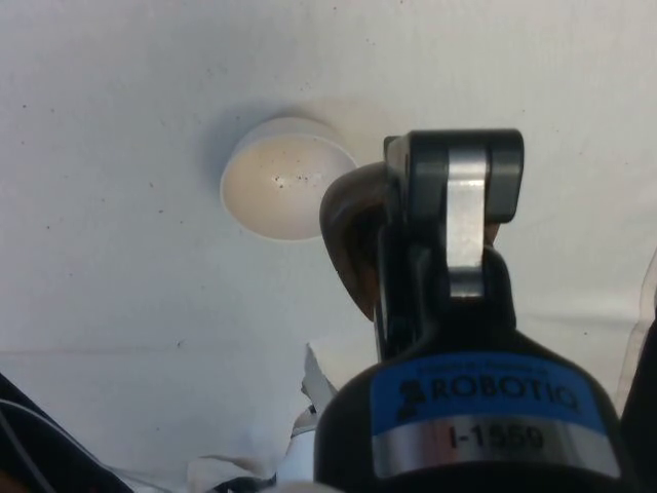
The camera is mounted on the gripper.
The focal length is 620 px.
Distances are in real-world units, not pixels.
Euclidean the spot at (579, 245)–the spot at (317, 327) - 30.7 centimetres.
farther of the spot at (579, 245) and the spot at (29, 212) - The spot at (579, 245).
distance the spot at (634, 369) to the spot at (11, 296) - 79.3 centimetres.
